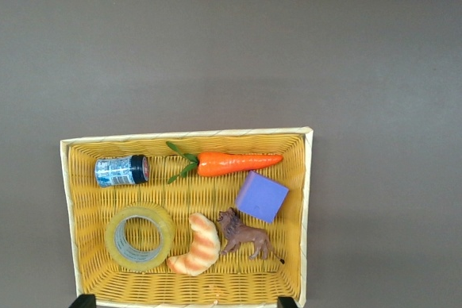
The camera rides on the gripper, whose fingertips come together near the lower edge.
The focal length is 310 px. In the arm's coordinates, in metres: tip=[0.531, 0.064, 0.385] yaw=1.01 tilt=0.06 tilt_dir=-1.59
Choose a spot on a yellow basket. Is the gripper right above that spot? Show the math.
Yellow basket: at (240, 282)
Going straight down, the gripper lands at: (212, 194)
Offset right in the image ≈ 0.050 m
Offset up in the image ≈ -0.159 m
Image right, in the arm's axes = (cos(yaw), sin(yaw)) = (cos(1.01), sin(1.01)) = (0.532, 0.847)
Image up, in the arm's axes = (-sin(yaw), cos(yaw)) = (-0.847, 0.532)
Move = offset right × image right + offset up × image up = 0.050 × (0.532, 0.847) + (-0.159) × (-0.847, 0.532) = (0.161, -0.042) m
New position = tip + move = (0.531, 0.064) + (0.161, -0.042) = (0.692, 0.022) m
Length of the move = √(0.161² + (-0.042)²) = 0.166 m
Lined up (within 0.02 m)? 0.166 ≥ 0.02, so no
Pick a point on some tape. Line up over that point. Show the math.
Tape: at (136, 259)
Going straight down, the gripper lands at: (212, 194)
Offset right in the image ≈ -0.129 m
Offset up in the image ≈ -0.107 m
Image right, in the arm's axes = (cos(yaw), sin(yaw)) = (cos(1.01), sin(1.01)) = (0.532, 0.847)
Image up, in the arm's axes = (-sin(yaw), cos(yaw)) = (-0.847, 0.532)
Move = offset right × image right + offset up × image up = -0.129 × (0.532, 0.847) + (-0.107) × (-0.847, 0.532) = (0.022, -0.166) m
New position = tip + move = (0.531, 0.064) + (0.022, -0.166) = (0.553, -0.102) m
Length of the move = √(0.022² + (-0.166)²) = 0.167 m
Lined up already (within 0.02 m)? 0.167 ≥ 0.02, so no
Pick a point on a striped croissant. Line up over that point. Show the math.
Striped croissant: at (194, 262)
Going straight down, the gripper lands at: (212, 194)
Offset right in the image ≈ -0.029 m
Offset up in the image ≈ -0.113 m
Image right, in the arm's axes = (cos(yaw), sin(yaw)) = (cos(1.01), sin(1.01)) = (0.532, 0.847)
Image up, in the arm's axes = (-sin(yaw), cos(yaw)) = (-0.847, 0.532)
Move = offset right × image right + offset up × image up = -0.029 × (0.532, 0.847) + (-0.113) × (-0.847, 0.532) = (0.080, -0.085) m
New position = tip + move = (0.531, 0.064) + (0.080, -0.085) = (0.611, -0.021) m
Length of the move = √(0.080² + (-0.085)²) = 0.117 m
Lined up already (within 0.02 m)? 0.117 ≥ 0.02, so no
